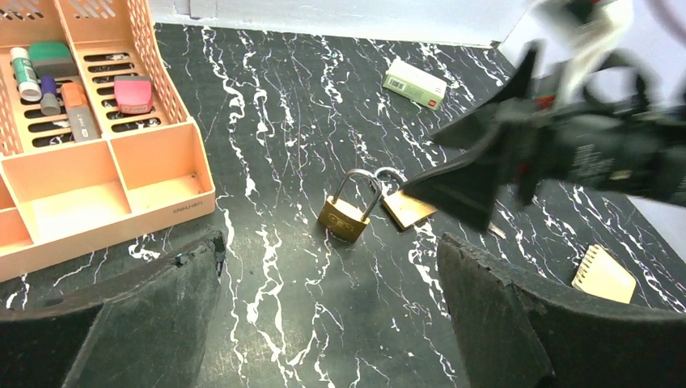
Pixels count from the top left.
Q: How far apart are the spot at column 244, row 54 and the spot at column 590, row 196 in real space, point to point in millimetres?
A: Approximately 686 millimeters.
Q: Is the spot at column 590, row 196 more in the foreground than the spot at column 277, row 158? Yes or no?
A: No.
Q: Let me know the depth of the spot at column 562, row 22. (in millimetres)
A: Approximately 198 millimeters.
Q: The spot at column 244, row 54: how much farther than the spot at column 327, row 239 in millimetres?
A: Approximately 164 millimeters.
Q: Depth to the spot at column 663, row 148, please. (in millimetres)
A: Approximately 206 millimeters.
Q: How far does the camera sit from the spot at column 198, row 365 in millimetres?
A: Approximately 120 millimeters.
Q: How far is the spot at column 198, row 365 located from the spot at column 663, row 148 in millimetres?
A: Approximately 272 millimeters.
